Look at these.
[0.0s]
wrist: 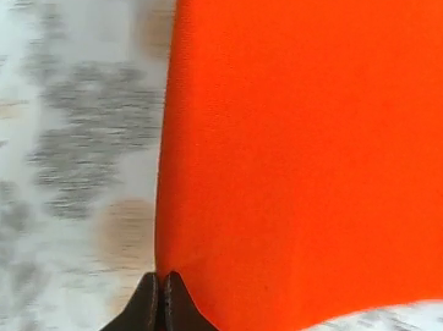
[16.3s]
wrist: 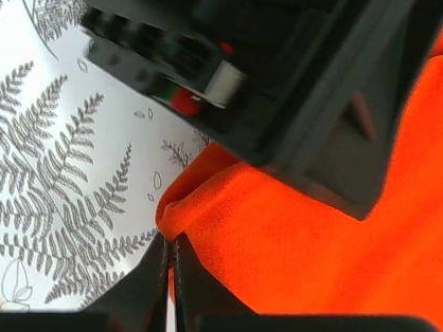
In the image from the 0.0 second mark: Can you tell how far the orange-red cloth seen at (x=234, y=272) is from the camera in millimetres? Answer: 217 millimetres
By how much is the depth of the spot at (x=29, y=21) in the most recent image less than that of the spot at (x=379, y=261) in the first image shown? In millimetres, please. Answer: 51 millimetres
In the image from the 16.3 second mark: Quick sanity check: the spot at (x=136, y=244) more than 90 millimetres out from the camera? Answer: yes
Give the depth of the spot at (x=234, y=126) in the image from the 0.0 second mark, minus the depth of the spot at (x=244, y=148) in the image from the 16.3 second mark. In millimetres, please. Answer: 130 millimetres
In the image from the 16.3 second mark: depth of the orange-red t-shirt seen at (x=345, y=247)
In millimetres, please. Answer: 193 millimetres
